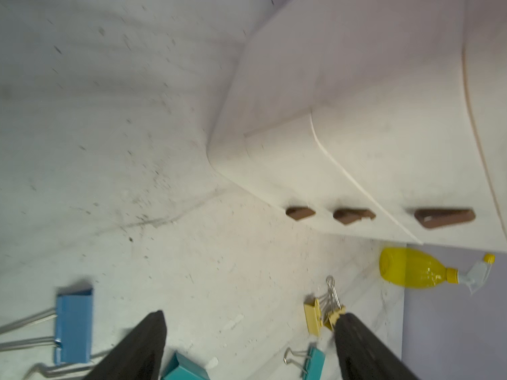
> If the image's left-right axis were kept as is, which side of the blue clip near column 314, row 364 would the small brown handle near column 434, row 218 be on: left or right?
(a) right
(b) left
(a)
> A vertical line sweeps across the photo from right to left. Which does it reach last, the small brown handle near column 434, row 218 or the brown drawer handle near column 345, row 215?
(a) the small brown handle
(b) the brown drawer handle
(b)
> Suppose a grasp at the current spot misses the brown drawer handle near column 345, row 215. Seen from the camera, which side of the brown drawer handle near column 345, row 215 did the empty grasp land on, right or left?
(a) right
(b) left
(b)
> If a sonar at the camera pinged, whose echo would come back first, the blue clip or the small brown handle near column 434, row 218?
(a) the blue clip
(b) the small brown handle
(b)
